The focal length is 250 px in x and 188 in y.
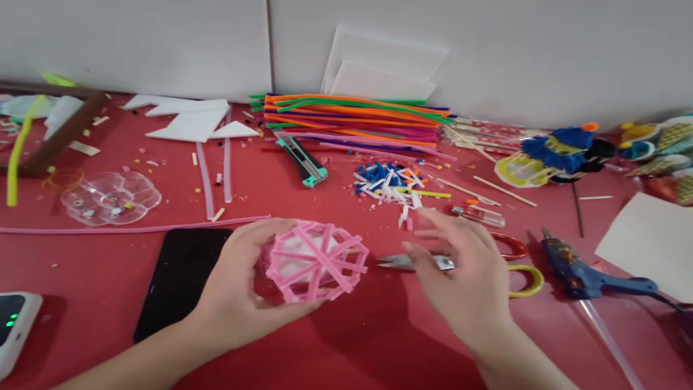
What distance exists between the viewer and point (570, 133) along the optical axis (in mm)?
404

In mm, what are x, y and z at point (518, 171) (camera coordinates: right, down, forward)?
(281, -45, 471)

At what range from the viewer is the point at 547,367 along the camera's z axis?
0.602 ft

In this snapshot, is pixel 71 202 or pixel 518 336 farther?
pixel 71 202

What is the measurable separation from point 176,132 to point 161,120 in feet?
0.17

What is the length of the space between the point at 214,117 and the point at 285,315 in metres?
0.42

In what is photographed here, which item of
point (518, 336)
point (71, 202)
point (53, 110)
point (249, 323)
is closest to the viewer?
point (249, 323)

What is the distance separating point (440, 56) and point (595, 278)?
0.45 m

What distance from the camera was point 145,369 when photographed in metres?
0.14

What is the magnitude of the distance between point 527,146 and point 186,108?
53.8cm

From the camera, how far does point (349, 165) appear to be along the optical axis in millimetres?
420

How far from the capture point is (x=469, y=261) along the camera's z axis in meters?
0.20

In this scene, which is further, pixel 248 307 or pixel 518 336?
pixel 518 336

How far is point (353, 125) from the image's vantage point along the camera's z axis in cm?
46.1

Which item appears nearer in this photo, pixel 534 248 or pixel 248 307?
pixel 248 307

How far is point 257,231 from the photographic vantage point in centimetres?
18.4

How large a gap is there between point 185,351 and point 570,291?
43.4 cm

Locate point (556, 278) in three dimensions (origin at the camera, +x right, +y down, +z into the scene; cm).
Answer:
(27.2, 14.7, 34.4)

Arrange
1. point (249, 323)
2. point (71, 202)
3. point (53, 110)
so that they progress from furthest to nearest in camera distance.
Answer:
point (53, 110), point (71, 202), point (249, 323)

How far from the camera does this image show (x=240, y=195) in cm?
33.9

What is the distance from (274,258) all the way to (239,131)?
33.8cm

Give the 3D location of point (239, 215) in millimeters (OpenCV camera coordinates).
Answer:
(-139, 34, 313)

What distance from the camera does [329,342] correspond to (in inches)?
8.92
